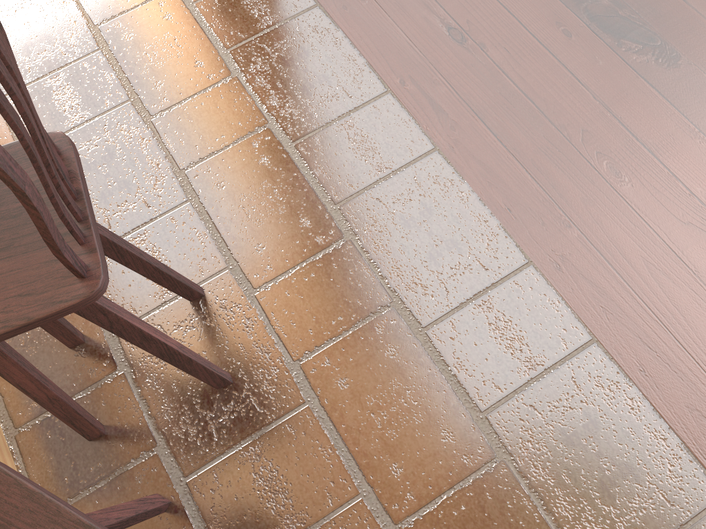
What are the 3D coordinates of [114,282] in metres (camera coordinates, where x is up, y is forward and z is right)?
(-0.06, 2.00, -0.78)

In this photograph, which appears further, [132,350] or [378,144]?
[378,144]

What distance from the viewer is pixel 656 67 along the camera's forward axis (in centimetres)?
220

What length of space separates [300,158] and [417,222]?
1.57 feet

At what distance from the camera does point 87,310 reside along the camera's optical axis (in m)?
1.23

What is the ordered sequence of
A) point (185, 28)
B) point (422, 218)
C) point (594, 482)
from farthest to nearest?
point (185, 28), point (422, 218), point (594, 482)

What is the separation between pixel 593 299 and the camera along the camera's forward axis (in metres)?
1.87

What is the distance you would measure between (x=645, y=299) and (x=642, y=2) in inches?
47.9

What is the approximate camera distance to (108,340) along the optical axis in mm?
1922

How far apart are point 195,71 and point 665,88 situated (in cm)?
172

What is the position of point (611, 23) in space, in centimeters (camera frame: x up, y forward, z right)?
(91, 229, 97)

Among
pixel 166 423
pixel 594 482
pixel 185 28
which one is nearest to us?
pixel 594 482

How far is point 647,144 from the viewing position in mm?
2077

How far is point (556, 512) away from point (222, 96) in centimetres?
177

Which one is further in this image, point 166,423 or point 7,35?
point 7,35

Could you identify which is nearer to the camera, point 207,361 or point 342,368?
point 207,361

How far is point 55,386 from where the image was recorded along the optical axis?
1.49 m

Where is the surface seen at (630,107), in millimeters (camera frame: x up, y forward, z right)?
(551, 2140, 971)

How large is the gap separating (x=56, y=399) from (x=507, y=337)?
1.25 m

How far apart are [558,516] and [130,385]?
4.22 ft

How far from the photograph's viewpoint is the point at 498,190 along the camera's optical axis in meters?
2.04

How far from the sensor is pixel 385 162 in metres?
2.12

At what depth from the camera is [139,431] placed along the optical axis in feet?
5.92
